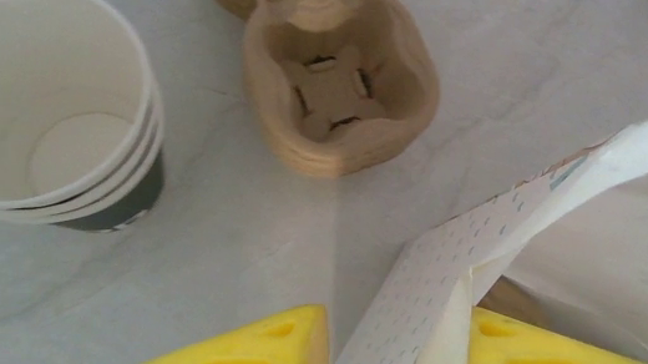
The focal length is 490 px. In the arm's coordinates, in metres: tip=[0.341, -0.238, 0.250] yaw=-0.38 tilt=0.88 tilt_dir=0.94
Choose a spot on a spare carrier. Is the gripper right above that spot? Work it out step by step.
Spare carrier: pixel (303, 8)
Where the gripper would land: (279, 342)
Offset right in the picture: about -0.007 m (measured in the arm's xy plane; from this camera angle, the point appears right of the landing spot)
Offset up in the picture: about 0.179 m
Picture right, in the arm's axes = (cos(yaw), sin(yaw)) = (cos(-0.38), sin(-0.38)) = (0.929, -0.371)
Picture up, in the arm's axes = (-sin(yaw), cos(yaw)) = (0.371, 0.929)
Move = offset right * picture right + offset up * picture up = -0.007 * (0.929, -0.371) + 0.179 * (0.371, 0.929) = (0.060, 0.169) m
Goal = tip + move = (0.341, -0.238) + (0.060, 0.169) = (0.401, -0.069) m
Length of the move = sqrt(0.060^2 + 0.169^2) = 0.179 m
Lined up (within 0.02 m)? 0.179 >= 0.02, so no
